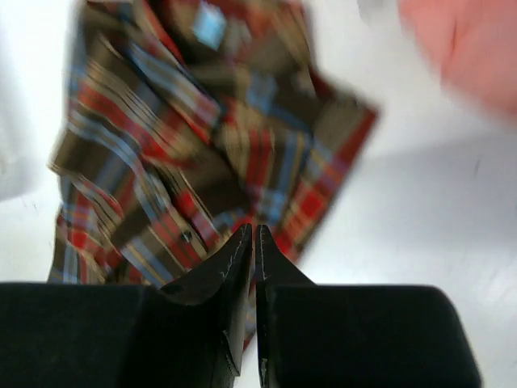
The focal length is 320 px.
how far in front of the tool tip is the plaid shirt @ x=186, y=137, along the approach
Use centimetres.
12.6 centimetres
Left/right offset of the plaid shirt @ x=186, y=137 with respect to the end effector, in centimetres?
Left 6.3 centimetres
